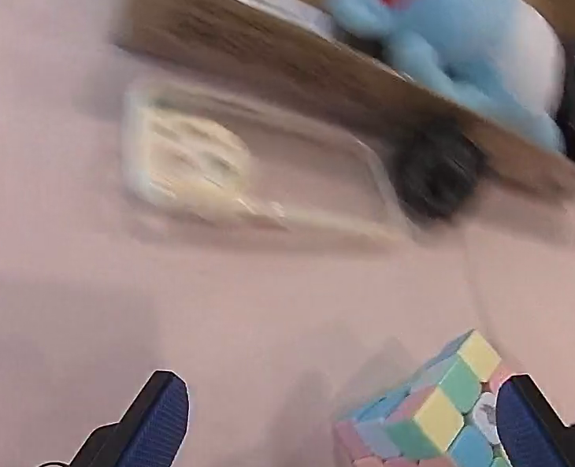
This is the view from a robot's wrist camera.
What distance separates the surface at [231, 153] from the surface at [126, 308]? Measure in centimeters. Looks like 8.4 centimeters.
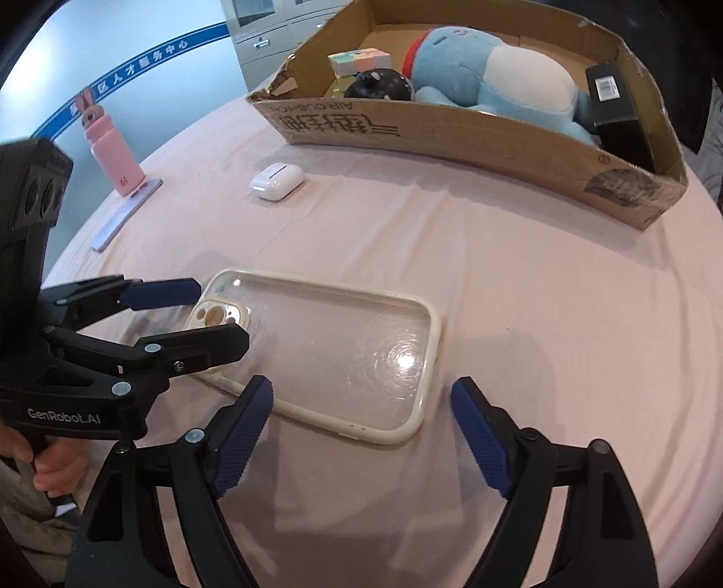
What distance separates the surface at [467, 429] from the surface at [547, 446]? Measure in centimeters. Looks like 3.7 centimeters.
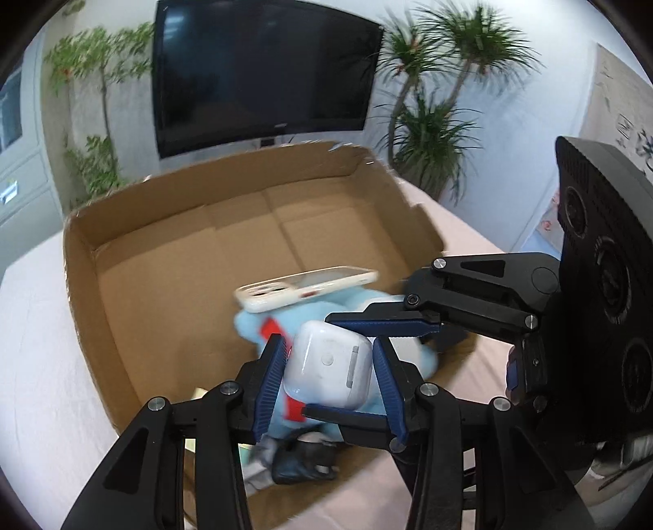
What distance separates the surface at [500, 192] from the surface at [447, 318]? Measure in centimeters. Looks like 181.9 centimeters.
